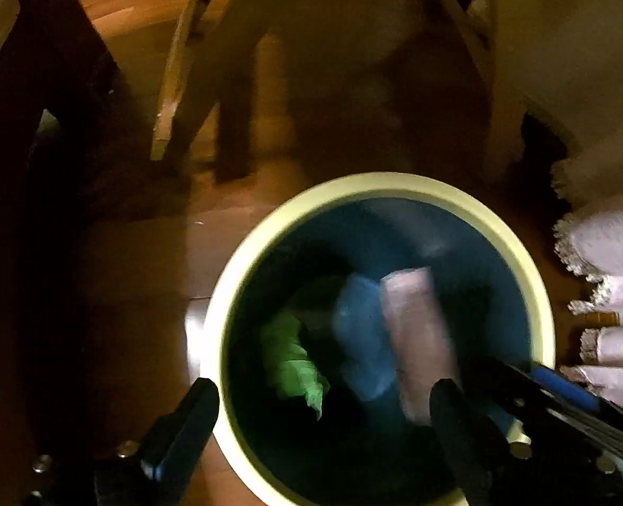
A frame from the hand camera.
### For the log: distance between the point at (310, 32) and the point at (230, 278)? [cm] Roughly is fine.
about 56 centimetres

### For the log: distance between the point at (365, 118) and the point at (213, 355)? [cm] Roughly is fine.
about 44 centimetres

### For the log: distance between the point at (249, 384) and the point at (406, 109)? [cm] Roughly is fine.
about 48 centimetres

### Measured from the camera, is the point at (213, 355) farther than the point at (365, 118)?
no

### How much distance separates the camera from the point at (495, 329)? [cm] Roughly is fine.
about 23 centimetres

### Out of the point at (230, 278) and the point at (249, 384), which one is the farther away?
the point at (249, 384)

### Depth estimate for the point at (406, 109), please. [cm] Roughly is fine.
about 49 centimetres

